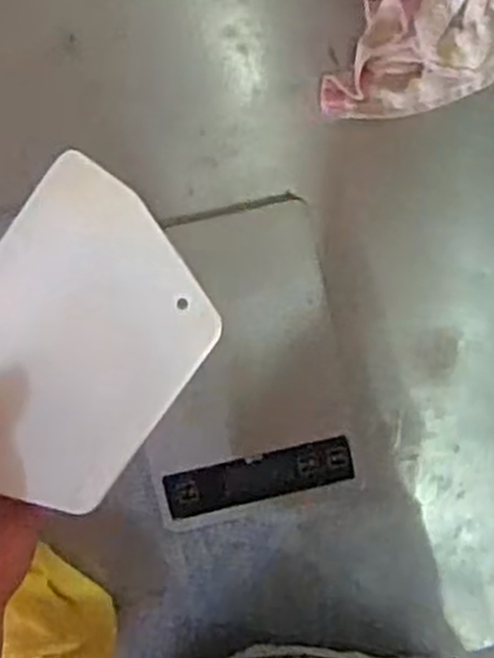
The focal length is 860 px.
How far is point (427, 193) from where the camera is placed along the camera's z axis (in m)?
0.654

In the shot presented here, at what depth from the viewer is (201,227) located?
2.121 feet

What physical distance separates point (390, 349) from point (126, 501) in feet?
0.781

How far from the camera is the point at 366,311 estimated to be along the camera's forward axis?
0.660 metres

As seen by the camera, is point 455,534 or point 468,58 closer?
point 468,58

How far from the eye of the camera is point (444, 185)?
25.83 inches

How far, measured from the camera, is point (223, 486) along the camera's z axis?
66.8 centimetres

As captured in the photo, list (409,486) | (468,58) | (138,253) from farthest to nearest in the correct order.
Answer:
(409,486)
(468,58)
(138,253)

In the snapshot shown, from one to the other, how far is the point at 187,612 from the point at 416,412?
0.247 meters

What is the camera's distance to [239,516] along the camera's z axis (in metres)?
0.678

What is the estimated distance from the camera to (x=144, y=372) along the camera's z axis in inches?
18.81

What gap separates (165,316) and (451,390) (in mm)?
307

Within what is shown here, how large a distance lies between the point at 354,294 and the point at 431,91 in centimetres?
15.8

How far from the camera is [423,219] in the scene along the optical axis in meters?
0.658

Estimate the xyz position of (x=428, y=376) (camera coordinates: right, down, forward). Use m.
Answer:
(0.145, 0.038, 0.684)

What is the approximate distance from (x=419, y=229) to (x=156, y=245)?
0.871 feet

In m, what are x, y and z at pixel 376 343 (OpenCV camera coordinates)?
(0.101, 0.012, 0.666)

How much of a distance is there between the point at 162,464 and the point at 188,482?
0.085ft

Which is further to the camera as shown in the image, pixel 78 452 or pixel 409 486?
pixel 409 486

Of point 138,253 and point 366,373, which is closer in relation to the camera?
point 138,253

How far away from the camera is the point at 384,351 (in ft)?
2.198

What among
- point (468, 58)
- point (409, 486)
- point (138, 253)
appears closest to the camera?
point (138, 253)

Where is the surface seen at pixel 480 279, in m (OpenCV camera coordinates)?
(0.185, -0.039, 0.680)
